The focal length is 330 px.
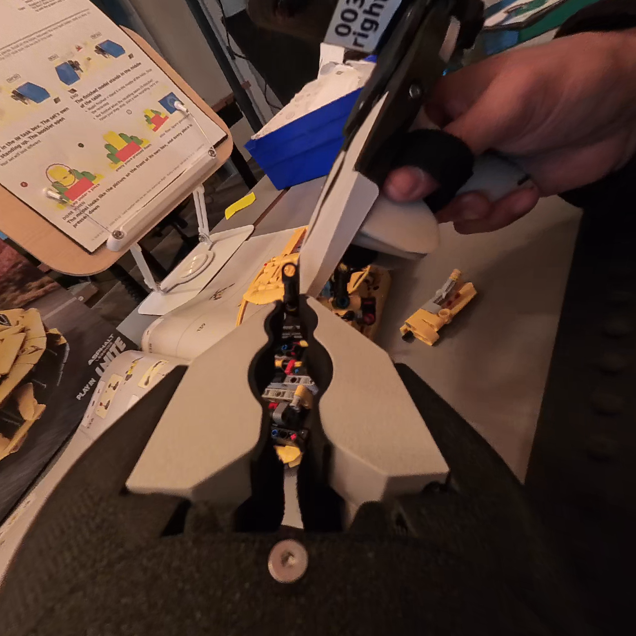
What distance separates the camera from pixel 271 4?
17.4 centimetres

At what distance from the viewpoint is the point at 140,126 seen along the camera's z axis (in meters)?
0.46

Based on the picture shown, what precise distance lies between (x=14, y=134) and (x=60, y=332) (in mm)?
237

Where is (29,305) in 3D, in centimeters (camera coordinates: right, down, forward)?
(-34.1, -1.4, 36.5)

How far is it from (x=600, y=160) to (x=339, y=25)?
0.511 feet

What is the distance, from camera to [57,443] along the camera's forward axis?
36.7 cm

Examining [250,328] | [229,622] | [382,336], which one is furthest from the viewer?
[382,336]

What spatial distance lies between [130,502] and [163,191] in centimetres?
46.4

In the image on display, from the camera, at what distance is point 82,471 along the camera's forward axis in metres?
0.06

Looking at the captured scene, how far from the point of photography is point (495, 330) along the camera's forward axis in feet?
0.74

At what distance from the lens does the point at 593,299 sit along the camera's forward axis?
0.19 metres

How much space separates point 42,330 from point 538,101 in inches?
19.32

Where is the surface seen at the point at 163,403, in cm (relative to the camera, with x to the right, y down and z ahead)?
(-3.9, 2.2, 7.8)

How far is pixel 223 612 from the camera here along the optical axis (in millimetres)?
42

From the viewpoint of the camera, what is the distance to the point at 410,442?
7.3 cm

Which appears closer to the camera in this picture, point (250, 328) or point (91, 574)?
point (91, 574)

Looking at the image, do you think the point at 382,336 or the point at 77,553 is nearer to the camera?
the point at 77,553

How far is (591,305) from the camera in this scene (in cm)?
18.8

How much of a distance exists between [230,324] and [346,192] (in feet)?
0.75

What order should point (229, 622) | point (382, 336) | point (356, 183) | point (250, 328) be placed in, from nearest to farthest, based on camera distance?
point (229, 622) → point (250, 328) → point (356, 183) → point (382, 336)

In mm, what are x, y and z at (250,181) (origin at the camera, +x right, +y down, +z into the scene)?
(-521, -1008, 2471)

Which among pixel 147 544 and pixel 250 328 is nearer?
pixel 147 544

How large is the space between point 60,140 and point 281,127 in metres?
0.32
